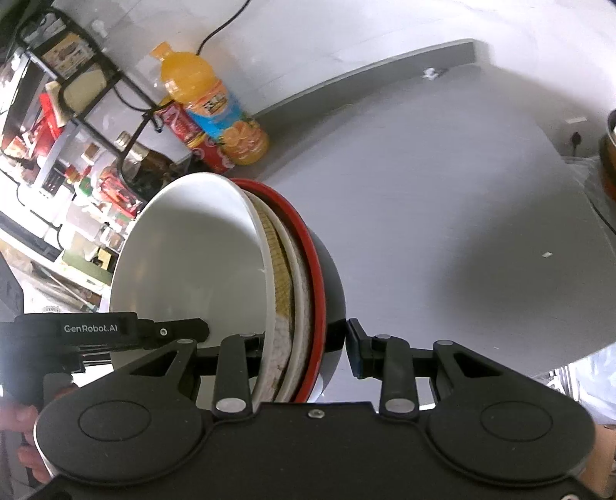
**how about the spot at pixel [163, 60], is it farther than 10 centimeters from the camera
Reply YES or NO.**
YES

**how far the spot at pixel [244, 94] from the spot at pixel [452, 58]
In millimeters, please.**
399 millimeters

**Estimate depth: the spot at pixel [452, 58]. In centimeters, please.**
39.2 centimeters

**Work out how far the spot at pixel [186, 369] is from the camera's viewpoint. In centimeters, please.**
7.1 centimeters

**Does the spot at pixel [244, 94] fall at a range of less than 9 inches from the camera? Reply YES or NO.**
NO

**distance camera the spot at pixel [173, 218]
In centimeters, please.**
16.9 centimeters

